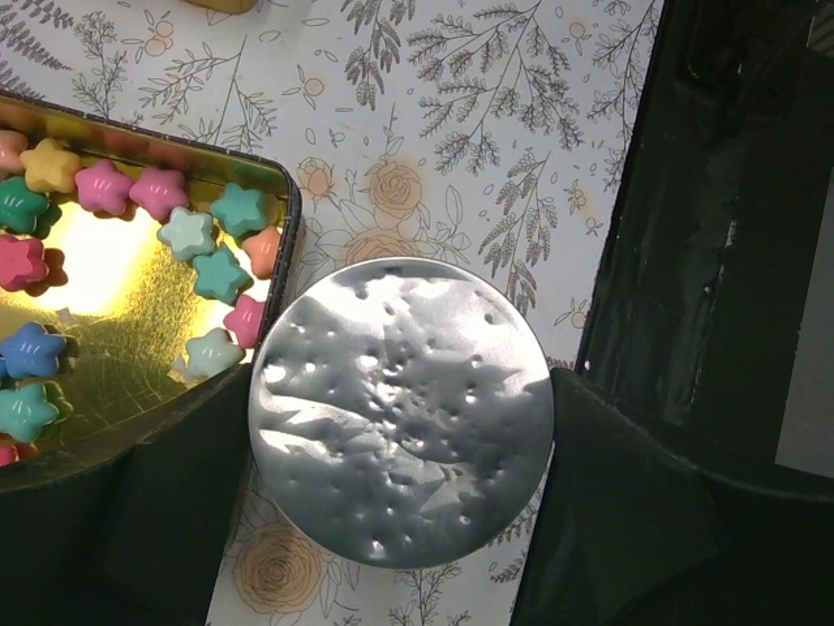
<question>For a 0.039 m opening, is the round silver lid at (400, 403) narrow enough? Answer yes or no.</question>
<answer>No.</answer>
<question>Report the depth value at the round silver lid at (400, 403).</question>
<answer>Somewhere near 13.2 cm.</answer>
